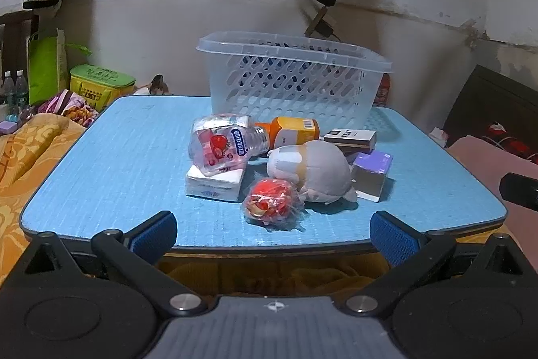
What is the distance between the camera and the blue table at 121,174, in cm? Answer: 30.6 centimetres.
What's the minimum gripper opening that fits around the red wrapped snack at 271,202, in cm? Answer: 5.3 centimetres.
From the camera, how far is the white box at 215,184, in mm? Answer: 278 millimetres.
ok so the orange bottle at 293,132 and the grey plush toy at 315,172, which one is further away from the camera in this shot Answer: The orange bottle.
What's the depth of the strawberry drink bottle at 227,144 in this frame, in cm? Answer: 28.4 centimetres.
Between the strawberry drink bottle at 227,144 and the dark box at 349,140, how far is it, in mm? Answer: 138 millimetres.
